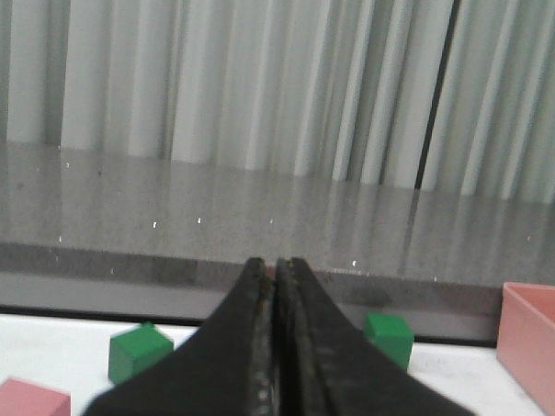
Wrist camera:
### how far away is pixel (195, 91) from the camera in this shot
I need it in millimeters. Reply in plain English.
The distance from the camera to pixel (195, 91) is 1125 mm.

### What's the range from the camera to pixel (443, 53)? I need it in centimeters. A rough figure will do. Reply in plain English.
The distance from the camera to pixel (443, 53) is 116 cm.

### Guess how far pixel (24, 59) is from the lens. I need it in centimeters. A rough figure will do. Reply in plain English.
Measured from the camera, pixel (24, 59) is 108 cm away.

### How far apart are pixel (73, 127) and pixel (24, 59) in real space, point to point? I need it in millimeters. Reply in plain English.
A string stretched from pixel (73, 127) to pixel (24, 59) would measure 192 mm.

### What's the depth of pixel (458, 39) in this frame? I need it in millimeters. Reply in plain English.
Pixel (458, 39) has a depth from the camera of 1144 mm.

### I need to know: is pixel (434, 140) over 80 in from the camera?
no

